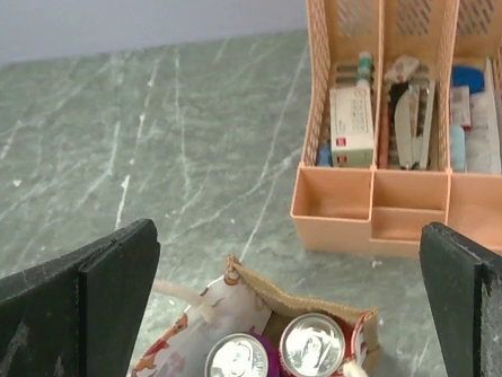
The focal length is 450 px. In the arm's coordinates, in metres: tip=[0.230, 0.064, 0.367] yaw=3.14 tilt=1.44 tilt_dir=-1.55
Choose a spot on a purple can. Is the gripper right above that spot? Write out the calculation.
Purple can: at (238, 366)
Where the gripper would land: (348, 357)
Error right in the image: about -0.091 m
Error up in the image: about -0.005 m
Image right, in the arm's axes = (cos(yaw), sin(yaw)) = (cos(3.14), sin(3.14)) = (-1.000, 0.002)
Image up, in the arm's axes = (-sin(yaw), cos(yaw)) = (-0.002, -1.000)
Move = error right * image right + error up * image up = -0.091 * (-1.000, 0.002) + (-0.005) * (-0.002, -1.000) = (0.091, 0.005) m
New position = tip + move = (0.230, 0.064) + (0.091, 0.005) = (0.321, 0.069) m
Length of the move = sqrt(0.091^2 + 0.005^2) = 0.091 m
Lined up (within 0.02 m)? 0.091 >= 0.02, so no
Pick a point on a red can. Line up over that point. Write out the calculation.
Red can: at (314, 348)
Where the gripper would land: (348, 357)
Error right in the image: about -0.028 m
Error up in the image: about 0.007 m
Image right, in the arm's axes = (cos(yaw), sin(yaw)) = (cos(3.14), sin(3.14)) = (-1.000, 0.002)
Image up, in the arm's axes = (-sin(yaw), cos(yaw)) = (-0.002, -1.000)
Move = error right * image right + error up * image up = -0.028 * (-1.000, 0.002) + 0.007 * (-0.002, -1.000) = (0.028, -0.007) m
New position = tip + move = (0.230, 0.064) + (0.028, -0.007) = (0.258, 0.057) m
Length of the move = sqrt(0.028^2 + (-0.007)^2) = 0.029 m
Already lined up (within 0.02 m)? 0.029 >= 0.02, so no
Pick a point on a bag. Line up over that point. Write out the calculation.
Bag: at (186, 353)
Where the gripper would land: (348, 357)
Error right in the image: about -0.142 m
Error up in the image: about 0.007 m
Image right, in the arm's axes = (cos(yaw), sin(yaw)) = (cos(3.14), sin(3.14)) = (-1.000, 0.002)
Image up, in the arm's axes = (-sin(yaw), cos(yaw)) = (-0.002, -1.000)
Move = error right * image right + error up * image up = -0.142 * (-1.000, 0.002) + 0.007 * (-0.002, -1.000) = (0.142, -0.007) m
New position = tip + move = (0.230, 0.064) + (0.142, -0.007) = (0.372, 0.057) m
Length of the move = sqrt(0.142^2 + (-0.007)^2) = 0.142 m
Already lined up (within 0.02 m)? 0.142 >= 0.02, so no
